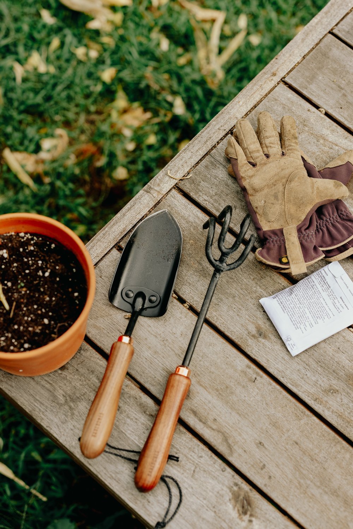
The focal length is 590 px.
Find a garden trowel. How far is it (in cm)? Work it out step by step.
Position in the image: (135, 298)
Edge pixels: (88, 457), (165, 209)
Size in the image = sqrt((165 - 88)^2 + (457 - 209)^2) = 260 px
True size ≈ 33.7 cm
Depth = focal length * true size / size in the image = 590 * 33.7 / 260 = 76.5 cm
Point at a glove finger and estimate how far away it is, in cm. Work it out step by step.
Position in the image: (249, 142)
Edge pixels: (239, 119), (258, 163)
Size in the image = sqrt((258 - 239)^2 + (163 - 119)^2) = 48 px
True size ≈ 6.6 cm
Depth = focal length * true size / size in the image = 590 * 6.6 / 48 = 81.1 cm
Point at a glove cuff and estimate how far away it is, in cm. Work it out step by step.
Position in the image: (279, 248)
Edge pixels: (255, 255), (315, 238)
Size in the image = sqrt((315 - 255)^2 + (255 - 238)^2) = 62 px
True size ≈ 8.3 cm
Depth = focal length * true size / size in the image = 590 * 8.3 / 62 = 79.0 cm
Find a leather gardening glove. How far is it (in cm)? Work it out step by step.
Position in the image: (279, 191)
Edge pixels: (258, 115), (305, 271)
Size in the image = sqrt((305 - 258)^2 + (271 - 115)^2) = 163 px
True size ≈ 22.1 cm
Depth = focal length * true size / size in the image = 590 * 22.1 / 163 = 80.0 cm
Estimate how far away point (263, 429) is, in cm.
73.7
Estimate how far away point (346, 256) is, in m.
0.78
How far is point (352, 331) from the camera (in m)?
0.77
